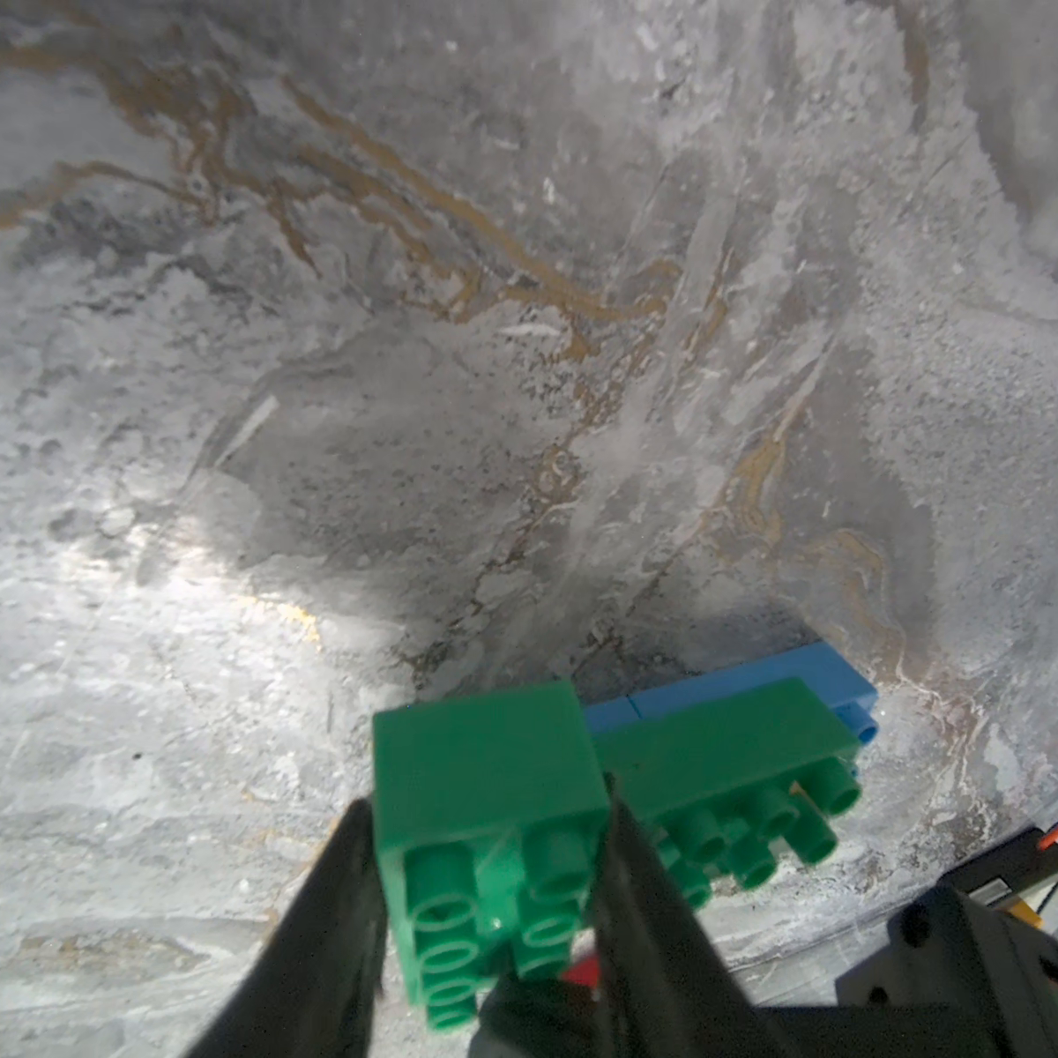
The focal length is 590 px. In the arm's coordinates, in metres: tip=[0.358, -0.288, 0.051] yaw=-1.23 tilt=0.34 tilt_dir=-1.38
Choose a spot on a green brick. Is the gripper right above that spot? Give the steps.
Green brick: at (488, 805)
Spot straight below the gripper: (492, 836)
Offset right in the picture ≈ -0.002 m
Offset up in the picture ≈ 0.012 m
Picture right, in the arm's axes = (cos(yaw), sin(yaw)) = (cos(-1.23), sin(-1.23)) = (0.334, -0.942)
Picture up, in the arm's axes = (-sin(yaw), cos(yaw)) = (0.942, 0.334)
Move = offset right × picture right + offset up × picture up = -0.002 × (0.334, -0.942) + 0.012 × (0.942, 0.334) = (0.011, 0.006) m
Goal = tip + move = (0.358, -0.288) + (0.011, 0.006) = (0.369, -0.282) m
Length of the move = √(0.011² + 0.006²) = 0.013 m
Lined up (within 0.02 m)? 0.013 < 0.02, so yes
